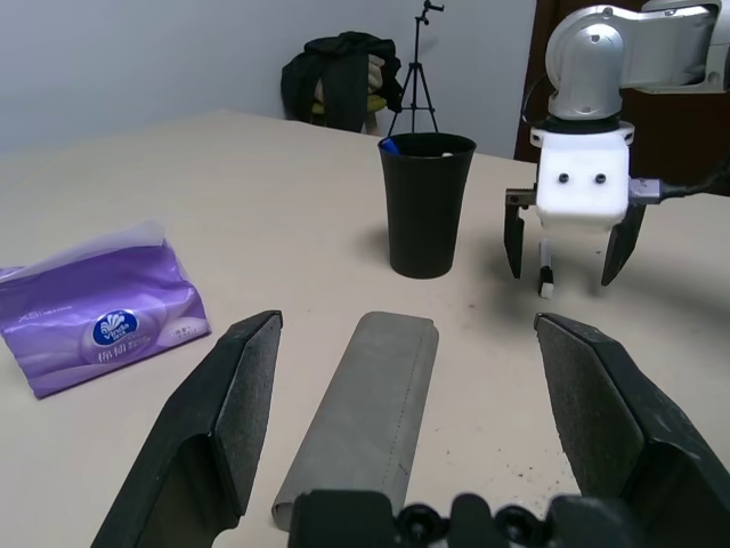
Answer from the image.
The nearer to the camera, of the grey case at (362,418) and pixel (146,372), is the grey case at (362,418).
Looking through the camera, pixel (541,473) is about 235 millimeters away.
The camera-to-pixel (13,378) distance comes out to 308 millimeters.
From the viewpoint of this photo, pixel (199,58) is 1450 millimeters away.
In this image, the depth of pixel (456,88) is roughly 2214 millimeters.
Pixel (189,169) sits 714 millimeters from the camera.
